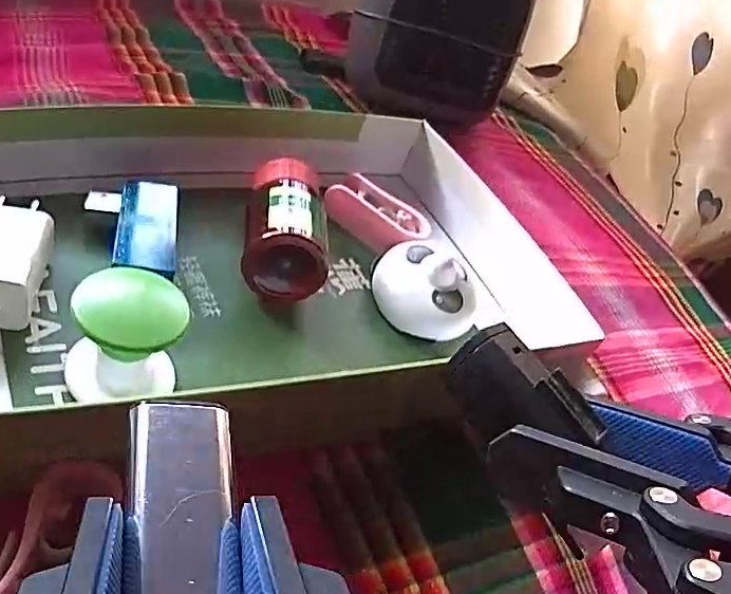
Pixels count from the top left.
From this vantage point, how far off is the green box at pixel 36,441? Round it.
13 centimeters
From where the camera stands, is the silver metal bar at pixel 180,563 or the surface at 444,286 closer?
the silver metal bar at pixel 180,563
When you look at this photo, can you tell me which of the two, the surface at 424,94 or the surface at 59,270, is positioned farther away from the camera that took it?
the surface at 424,94
